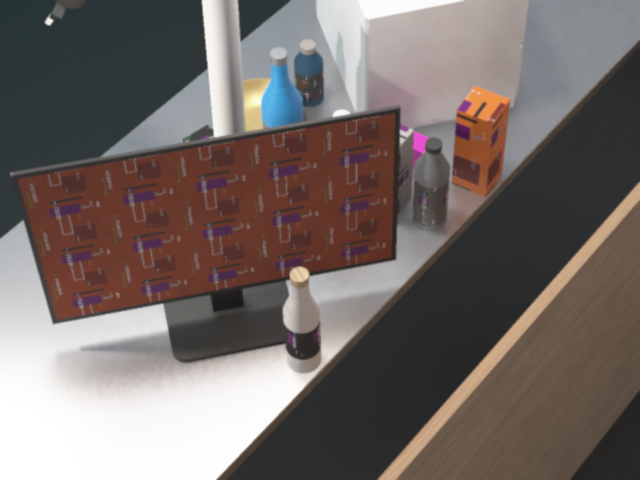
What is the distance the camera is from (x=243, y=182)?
220.0 centimetres

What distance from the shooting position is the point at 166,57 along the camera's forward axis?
3.81 meters

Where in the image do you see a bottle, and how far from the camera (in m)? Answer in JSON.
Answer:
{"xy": [309, 74], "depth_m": 2.716}

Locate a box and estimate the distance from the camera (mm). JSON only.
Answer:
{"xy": [480, 140], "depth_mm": 2517}

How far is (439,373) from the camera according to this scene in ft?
10.24

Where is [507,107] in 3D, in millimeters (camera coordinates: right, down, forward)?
(336, -237, 2511)

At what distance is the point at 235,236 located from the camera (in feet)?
7.52

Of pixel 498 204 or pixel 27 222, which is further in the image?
pixel 498 204

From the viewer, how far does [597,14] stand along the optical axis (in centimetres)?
294.1

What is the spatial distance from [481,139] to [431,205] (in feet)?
0.49

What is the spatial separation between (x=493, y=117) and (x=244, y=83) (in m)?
0.55

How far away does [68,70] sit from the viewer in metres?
3.78

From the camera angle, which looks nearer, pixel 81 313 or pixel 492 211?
pixel 81 313

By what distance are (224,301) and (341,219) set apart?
0.27 metres

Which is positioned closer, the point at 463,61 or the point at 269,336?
the point at 269,336

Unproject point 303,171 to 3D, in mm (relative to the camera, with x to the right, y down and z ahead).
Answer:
(-26, -108, 2211)

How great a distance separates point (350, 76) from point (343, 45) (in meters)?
0.06

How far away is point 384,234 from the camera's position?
2.37m

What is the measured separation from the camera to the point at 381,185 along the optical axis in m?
2.28
